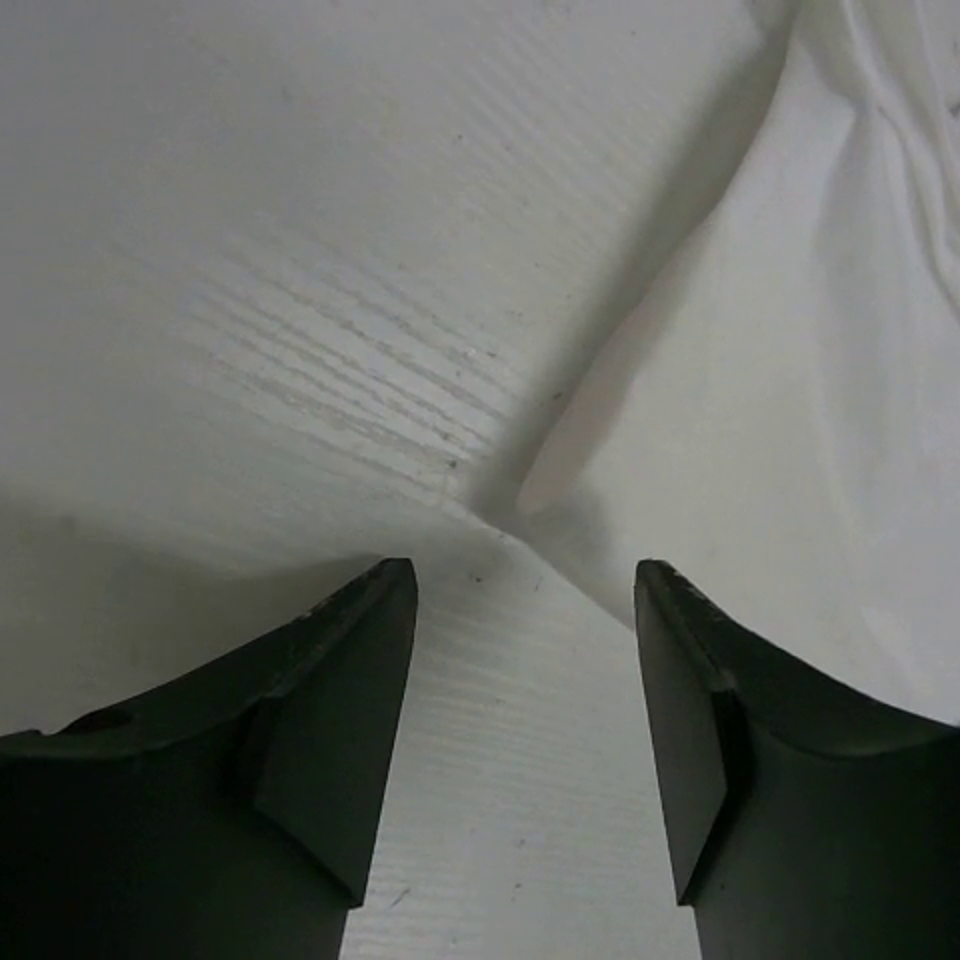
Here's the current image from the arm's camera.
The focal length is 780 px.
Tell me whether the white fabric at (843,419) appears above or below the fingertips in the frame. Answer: Above
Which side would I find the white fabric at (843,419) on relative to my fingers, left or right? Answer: Right
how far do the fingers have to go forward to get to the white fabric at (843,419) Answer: Approximately 7.6 cm
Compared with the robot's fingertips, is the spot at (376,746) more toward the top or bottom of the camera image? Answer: Bottom
